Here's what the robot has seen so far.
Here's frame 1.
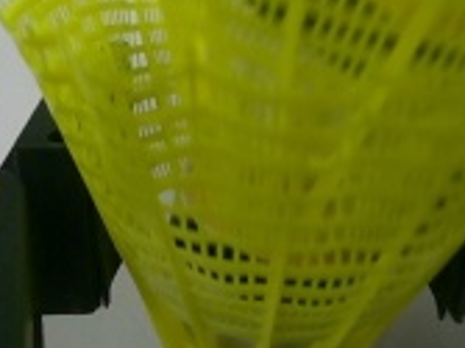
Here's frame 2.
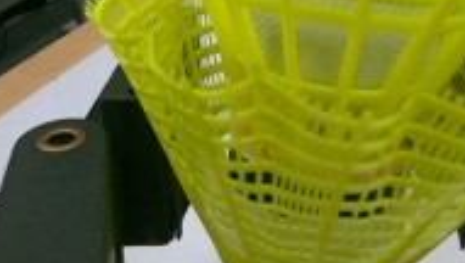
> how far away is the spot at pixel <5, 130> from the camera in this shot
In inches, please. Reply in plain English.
That's 15.8 inches.
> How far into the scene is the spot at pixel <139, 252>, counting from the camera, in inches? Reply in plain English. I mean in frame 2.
It's roughly 11.2 inches from the lens.
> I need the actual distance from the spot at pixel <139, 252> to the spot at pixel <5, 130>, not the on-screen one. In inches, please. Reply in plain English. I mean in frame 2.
I'd say 7.0 inches.
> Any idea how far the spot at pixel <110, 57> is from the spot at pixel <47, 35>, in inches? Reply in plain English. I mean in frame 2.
Best guess: 70.8 inches.
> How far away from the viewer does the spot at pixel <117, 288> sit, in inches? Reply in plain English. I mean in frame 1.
It's 4.8 inches away.
